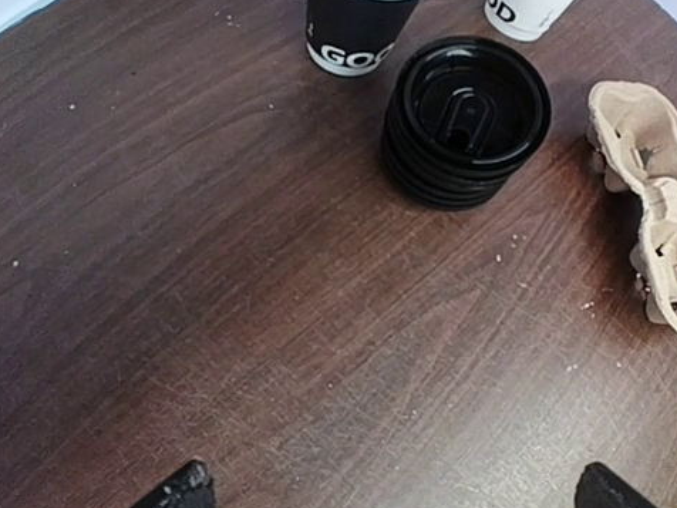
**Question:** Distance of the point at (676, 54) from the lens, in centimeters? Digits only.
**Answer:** 42.1

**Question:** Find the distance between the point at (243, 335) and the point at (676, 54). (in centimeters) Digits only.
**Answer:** 54.1

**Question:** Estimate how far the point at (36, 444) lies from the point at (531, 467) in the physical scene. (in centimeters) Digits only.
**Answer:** 30.9

